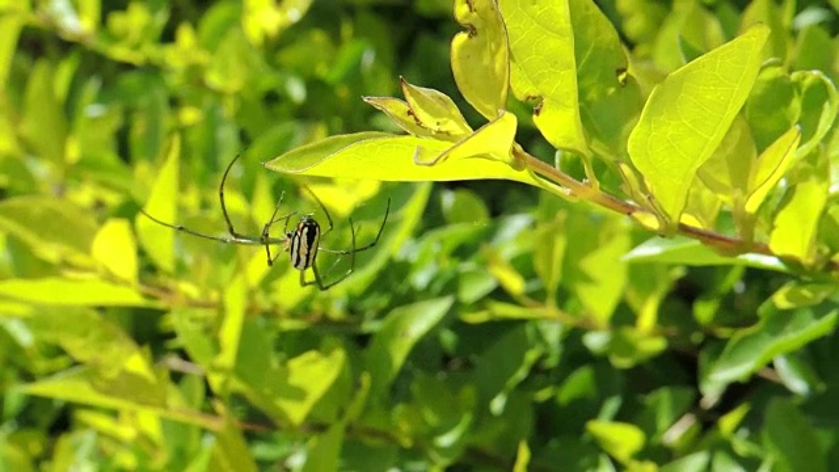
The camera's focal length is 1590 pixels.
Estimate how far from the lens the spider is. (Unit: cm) 27.5 cm.
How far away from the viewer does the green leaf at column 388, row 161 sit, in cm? 21.4 cm.
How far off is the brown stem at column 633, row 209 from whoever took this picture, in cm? 22.6 cm.
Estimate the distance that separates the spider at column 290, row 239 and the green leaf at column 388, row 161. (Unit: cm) 6.4 cm.
